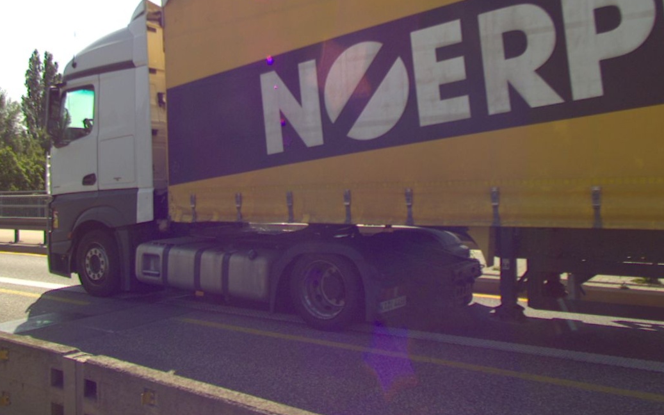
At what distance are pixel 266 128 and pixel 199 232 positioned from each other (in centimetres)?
164

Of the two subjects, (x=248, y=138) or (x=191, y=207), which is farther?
(x=191, y=207)

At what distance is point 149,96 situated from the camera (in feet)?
24.9

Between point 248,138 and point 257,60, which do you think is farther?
point 257,60

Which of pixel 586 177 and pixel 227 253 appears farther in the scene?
pixel 227 253

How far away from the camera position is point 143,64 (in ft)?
25.5

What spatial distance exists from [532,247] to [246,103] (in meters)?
3.70

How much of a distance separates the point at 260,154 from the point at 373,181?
2.45 metres

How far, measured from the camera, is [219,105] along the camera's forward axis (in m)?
7.09

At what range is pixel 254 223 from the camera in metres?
7.80

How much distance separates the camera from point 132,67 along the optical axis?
26.1ft

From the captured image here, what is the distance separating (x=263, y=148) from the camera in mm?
8048

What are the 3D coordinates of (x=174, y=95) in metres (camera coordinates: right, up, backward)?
(-1.89, 1.30, -7.49)

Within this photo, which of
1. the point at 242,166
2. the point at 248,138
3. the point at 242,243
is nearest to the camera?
the point at 248,138

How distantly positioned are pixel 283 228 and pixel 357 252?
86.1 inches

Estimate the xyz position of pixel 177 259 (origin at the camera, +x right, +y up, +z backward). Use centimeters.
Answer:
(-185, -60, -750)

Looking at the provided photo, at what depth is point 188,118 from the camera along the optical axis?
740 centimetres

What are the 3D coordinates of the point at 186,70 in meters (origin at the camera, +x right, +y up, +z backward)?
(-1.73, 1.57, -7.39)

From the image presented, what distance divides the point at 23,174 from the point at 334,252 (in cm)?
3476

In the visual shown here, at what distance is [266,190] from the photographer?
325 inches

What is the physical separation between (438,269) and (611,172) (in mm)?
1714

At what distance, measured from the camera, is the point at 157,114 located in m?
7.70

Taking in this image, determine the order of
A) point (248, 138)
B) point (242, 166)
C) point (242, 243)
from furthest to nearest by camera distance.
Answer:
point (242, 166) > point (242, 243) > point (248, 138)
